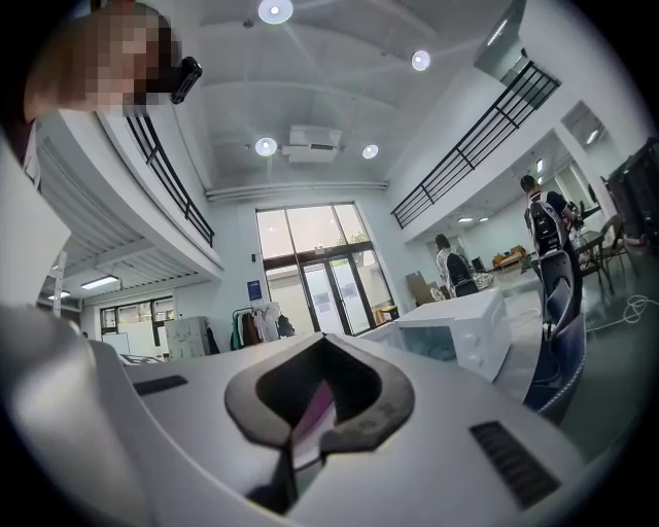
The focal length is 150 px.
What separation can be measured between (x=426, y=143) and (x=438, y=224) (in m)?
2.598

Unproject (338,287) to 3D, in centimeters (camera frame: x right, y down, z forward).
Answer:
(31.9, 78.5, 464.3)

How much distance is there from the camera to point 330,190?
539.3cm

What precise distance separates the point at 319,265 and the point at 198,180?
14.012ft

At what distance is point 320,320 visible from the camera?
13.649 feet

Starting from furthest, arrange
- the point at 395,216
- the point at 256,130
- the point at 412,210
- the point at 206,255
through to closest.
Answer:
the point at 395,216
the point at 412,210
the point at 256,130
the point at 206,255

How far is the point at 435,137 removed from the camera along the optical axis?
128.28 inches

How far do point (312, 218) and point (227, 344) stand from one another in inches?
175.68

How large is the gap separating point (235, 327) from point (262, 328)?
1.838 feet

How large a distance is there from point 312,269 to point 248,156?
13.216 feet

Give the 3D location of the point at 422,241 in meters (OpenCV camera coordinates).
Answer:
(3.903, -0.832, 5.819)

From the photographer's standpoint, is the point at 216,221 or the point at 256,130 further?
the point at 216,221

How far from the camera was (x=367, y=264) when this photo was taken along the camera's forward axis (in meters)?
5.203

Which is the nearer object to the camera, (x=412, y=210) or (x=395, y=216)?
(x=412, y=210)

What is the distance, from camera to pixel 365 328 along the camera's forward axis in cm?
440.0

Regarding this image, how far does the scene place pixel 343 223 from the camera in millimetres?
5515

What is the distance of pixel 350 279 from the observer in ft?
15.910

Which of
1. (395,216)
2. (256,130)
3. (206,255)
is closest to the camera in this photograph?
(206,255)

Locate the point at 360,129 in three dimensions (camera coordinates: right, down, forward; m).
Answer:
(1.034, -4.119, 3.944)

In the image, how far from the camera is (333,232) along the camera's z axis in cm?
526.1

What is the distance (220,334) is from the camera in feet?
10.131

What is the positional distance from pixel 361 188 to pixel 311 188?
2.065 metres

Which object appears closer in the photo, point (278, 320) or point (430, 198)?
point (278, 320)
